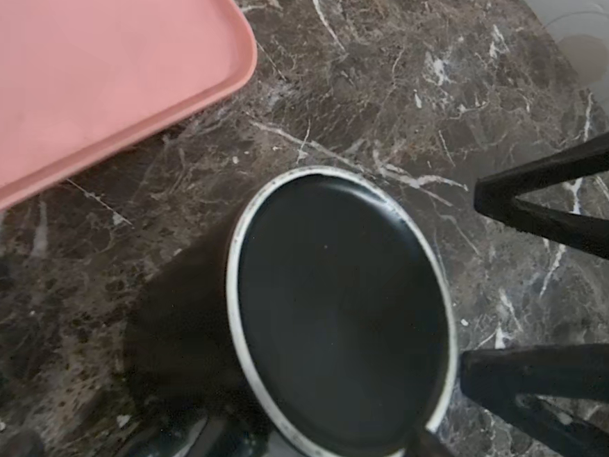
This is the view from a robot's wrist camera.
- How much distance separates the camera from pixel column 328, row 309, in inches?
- 5.3 inches.
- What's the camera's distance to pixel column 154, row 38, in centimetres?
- 23.5 centimetres.
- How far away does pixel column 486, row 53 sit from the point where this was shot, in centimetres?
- 43.7 centimetres.
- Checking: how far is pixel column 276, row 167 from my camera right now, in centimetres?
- 26.1 centimetres.
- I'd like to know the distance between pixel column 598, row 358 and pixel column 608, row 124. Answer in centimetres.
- 46.7 centimetres.
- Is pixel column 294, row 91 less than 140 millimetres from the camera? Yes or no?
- No.
